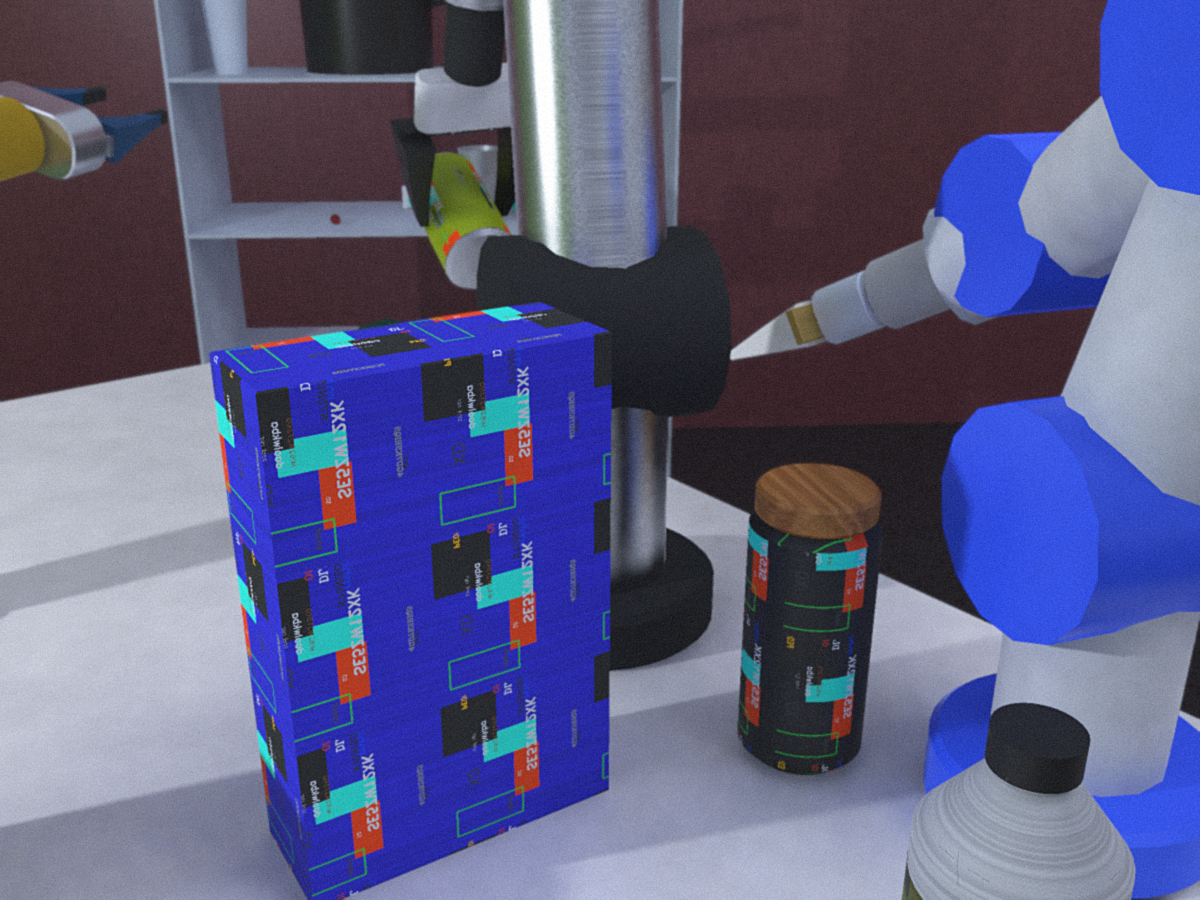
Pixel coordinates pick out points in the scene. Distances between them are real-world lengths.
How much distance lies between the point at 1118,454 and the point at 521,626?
251 mm

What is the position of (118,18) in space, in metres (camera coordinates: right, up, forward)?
(-1.016, 0.910, 2.432)

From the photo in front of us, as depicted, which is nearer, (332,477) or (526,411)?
(332,477)

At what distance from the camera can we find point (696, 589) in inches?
26.71

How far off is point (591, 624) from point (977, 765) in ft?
0.629

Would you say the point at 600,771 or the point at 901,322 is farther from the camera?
the point at 901,322

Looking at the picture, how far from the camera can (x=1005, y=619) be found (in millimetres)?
491

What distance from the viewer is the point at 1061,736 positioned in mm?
360

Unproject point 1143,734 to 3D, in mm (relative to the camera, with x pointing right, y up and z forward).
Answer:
(232, -122, 493)

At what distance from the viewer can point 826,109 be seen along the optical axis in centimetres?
260.1

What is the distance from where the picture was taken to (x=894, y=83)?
2590mm

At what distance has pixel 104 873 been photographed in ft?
1.664

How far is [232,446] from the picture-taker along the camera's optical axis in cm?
44.5

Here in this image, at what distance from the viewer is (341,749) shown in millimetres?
468

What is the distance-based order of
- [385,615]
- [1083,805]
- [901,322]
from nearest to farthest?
[1083,805], [385,615], [901,322]

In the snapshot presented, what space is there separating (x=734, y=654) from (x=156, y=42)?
227.6 cm

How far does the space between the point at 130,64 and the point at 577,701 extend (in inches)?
93.35
